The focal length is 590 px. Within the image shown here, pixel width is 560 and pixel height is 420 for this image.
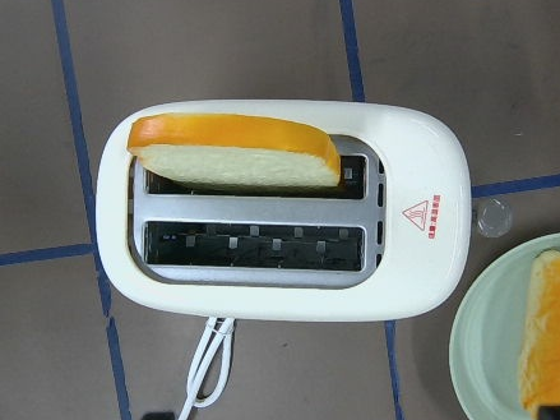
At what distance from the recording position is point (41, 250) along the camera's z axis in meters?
0.537

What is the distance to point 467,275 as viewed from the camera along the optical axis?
1.622 feet

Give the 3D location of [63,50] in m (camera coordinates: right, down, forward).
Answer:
(-0.186, -0.137, 0.517)

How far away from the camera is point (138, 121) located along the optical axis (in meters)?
0.281

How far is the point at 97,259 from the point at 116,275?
18.9cm

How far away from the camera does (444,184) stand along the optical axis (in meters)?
0.329

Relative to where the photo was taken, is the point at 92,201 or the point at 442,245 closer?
the point at 442,245

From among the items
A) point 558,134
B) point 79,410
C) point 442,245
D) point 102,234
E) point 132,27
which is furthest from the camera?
point 79,410

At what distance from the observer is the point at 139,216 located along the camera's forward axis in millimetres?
355

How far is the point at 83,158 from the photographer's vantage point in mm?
524

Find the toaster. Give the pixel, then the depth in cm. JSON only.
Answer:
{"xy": [280, 299], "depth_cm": 34.4}

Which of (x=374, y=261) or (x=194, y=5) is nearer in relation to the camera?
(x=374, y=261)

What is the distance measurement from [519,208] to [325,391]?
0.229 metres

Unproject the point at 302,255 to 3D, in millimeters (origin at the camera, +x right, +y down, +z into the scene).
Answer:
(14, 28, 357)

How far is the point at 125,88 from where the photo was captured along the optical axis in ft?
1.685

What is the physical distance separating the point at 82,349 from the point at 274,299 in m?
0.273

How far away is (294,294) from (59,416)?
32.6 centimetres

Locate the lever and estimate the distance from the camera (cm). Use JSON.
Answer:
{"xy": [493, 216], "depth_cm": 34.6}

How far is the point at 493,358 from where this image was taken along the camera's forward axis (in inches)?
19.49
